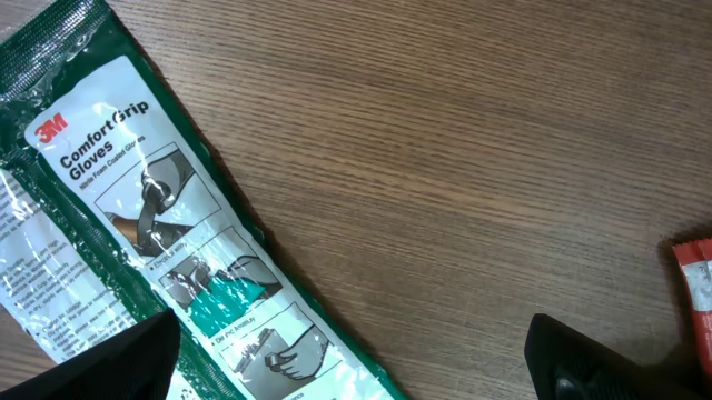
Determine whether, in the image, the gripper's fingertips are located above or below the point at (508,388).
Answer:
above
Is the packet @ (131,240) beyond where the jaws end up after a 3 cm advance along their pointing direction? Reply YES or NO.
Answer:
YES
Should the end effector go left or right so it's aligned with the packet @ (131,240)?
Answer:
left
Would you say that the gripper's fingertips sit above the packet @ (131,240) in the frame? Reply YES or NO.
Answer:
NO
